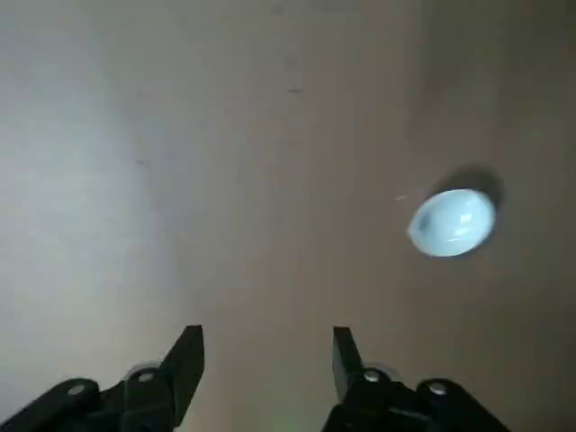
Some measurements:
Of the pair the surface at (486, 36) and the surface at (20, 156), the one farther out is the surface at (20, 156).
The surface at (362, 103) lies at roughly 10.7 inches from the camera.
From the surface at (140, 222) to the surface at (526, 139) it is 13.5 inches.
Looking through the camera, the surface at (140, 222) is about 12.8 inches away.
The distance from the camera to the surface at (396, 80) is 10.3 inches.
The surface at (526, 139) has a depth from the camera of 11.2 inches.
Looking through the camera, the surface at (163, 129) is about 11.1 inches away.
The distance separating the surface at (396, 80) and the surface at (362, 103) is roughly 1.2 inches.
